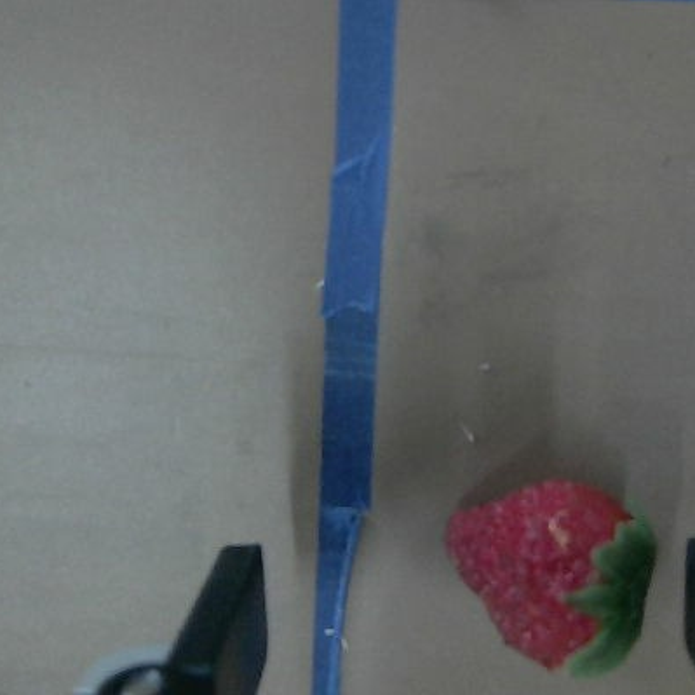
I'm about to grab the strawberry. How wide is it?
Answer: 32 mm
